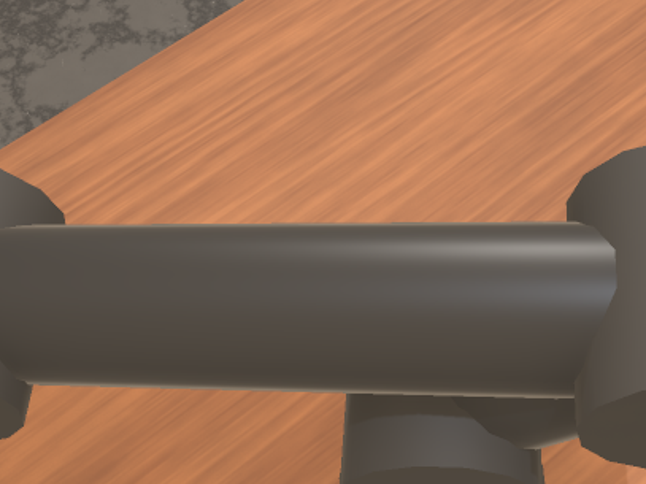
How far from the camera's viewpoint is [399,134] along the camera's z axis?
0.70 meters

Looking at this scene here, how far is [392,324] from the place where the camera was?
1.159ft

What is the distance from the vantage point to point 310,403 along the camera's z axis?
60.7 cm

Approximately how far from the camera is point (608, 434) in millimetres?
342

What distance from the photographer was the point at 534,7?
752 millimetres

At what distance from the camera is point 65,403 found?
2.044 feet

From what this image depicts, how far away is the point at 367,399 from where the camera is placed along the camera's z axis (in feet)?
1.36
